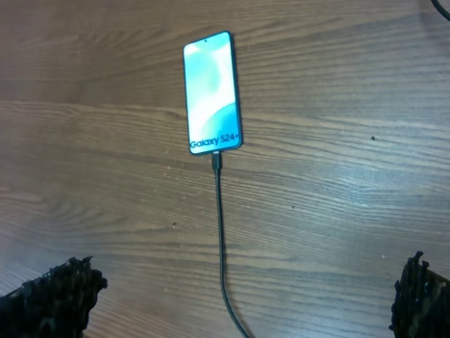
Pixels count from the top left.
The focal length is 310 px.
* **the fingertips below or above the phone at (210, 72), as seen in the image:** below
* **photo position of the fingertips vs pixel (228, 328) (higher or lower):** higher
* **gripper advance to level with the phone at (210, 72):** 35.5 cm
